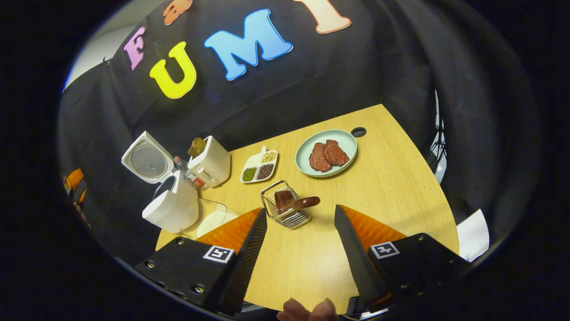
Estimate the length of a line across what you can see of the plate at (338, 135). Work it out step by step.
Physical size ≈ 20.3 cm
Edge pixels: (298, 167), (355, 139)
Size in the image = √((355 - 298)² + (167 - 139)²) = 64 px
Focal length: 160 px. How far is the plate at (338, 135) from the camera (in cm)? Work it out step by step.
Distance = focal length · physical size / size in the image = 160 · 20.3 / 64 = 50.8 cm
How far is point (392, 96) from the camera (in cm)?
59.0
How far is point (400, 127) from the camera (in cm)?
44.3
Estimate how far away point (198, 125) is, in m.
0.796
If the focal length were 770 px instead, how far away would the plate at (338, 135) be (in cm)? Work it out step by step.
Distance = focal length · physical size / size in the image = 770 · 20.3 / 64 = 244.2 cm
